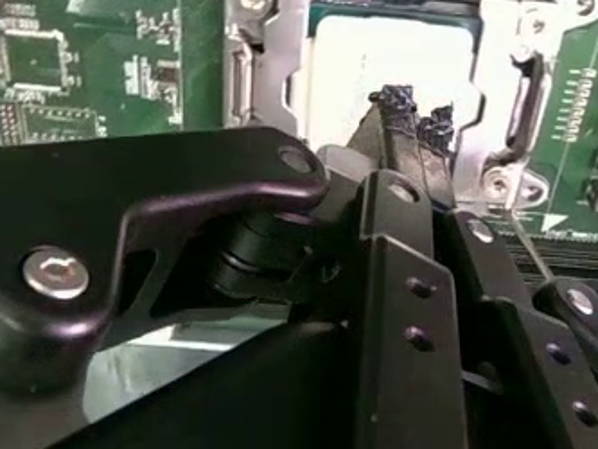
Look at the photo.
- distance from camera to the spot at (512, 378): 90 mm
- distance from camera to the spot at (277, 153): 112 mm
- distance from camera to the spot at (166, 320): 103 mm
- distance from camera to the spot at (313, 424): 75 mm
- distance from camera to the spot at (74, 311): 70 mm
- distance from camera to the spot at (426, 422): 70 mm
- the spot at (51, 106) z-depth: 197 mm
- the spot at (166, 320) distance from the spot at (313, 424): 35 mm
